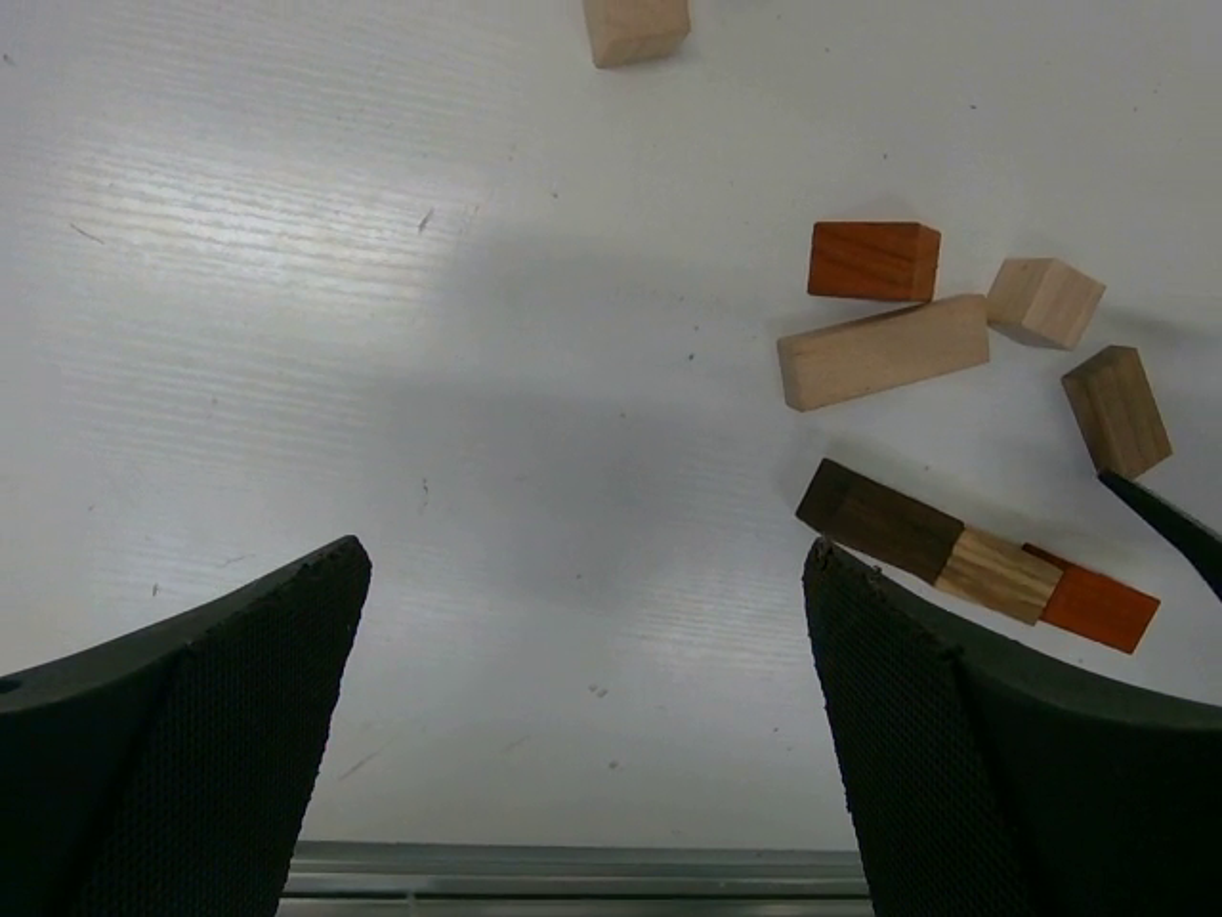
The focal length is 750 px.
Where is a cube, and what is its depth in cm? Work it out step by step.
Pixel: (1041, 300)
Edges: (998, 279), (1086, 324)
Size in pixels = sqrt((1086 - 998)^2 + (324 - 279)^2) = 99 px
Actual size: about 3.9 cm
Depth = focal length * actual size / size in pixels = 750 * 3.9 / 99 = 29.5 cm
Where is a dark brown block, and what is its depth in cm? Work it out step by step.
Pixel: (850, 507)
Edges: (809, 489), (949, 555)
Size in pixels = sqrt((949 - 809)^2 + (555 - 489)^2) = 155 px
Actual size: about 6.6 cm
Depth = focal length * actual size / size in pixels = 750 * 6.6 / 155 = 31.9 cm
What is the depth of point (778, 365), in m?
0.32
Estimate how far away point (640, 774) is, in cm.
35.4
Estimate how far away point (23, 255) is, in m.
0.26
